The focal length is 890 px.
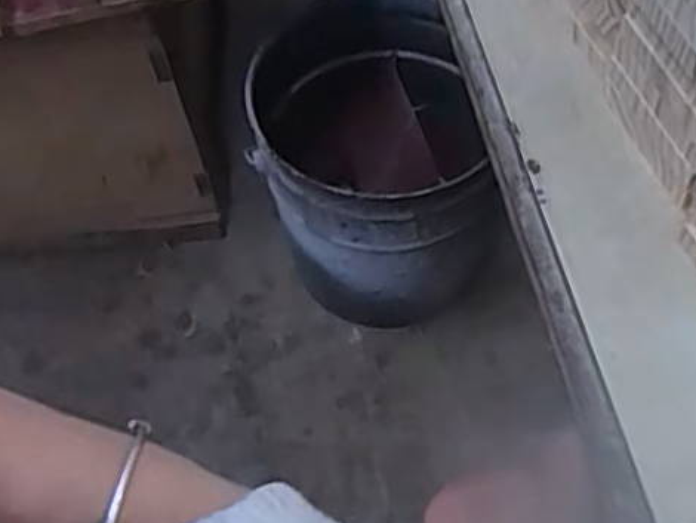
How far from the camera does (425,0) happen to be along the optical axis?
1.03 metres

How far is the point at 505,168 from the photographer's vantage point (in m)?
0.47

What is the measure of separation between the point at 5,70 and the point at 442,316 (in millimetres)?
591

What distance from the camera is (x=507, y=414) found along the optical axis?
3.547ft

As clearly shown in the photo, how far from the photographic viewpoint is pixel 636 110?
44.2 centimetres

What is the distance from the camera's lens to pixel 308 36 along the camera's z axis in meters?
1.06

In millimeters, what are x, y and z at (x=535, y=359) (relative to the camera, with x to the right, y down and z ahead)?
(226, 115, 1087)

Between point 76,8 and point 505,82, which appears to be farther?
point 76,8

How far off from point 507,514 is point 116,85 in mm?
657

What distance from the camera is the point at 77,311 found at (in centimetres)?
124.7

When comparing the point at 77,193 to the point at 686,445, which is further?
the point at 77,193

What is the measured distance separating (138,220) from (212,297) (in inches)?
5.67

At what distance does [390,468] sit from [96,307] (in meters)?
0.46

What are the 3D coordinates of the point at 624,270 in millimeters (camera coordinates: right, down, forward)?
(132, 4, 425)

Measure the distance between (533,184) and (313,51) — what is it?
67.5 centimetres

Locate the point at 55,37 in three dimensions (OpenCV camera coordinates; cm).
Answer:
(-30.9, -23.7, 93.1)

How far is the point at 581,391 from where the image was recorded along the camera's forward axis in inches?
16.17

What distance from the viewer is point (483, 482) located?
0.59 meters

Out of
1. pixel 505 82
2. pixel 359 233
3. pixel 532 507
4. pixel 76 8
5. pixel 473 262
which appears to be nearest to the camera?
pixel 505 82

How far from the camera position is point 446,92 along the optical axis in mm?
1150

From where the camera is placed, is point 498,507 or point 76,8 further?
point 76,8

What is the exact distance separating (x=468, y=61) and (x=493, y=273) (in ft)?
2.09

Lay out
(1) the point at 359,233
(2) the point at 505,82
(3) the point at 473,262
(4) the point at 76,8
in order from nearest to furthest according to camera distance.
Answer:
(2) the point at 505,82 → (4) the point at 76,8 → (1) the point at 359,233 → (3) the point at 473,262
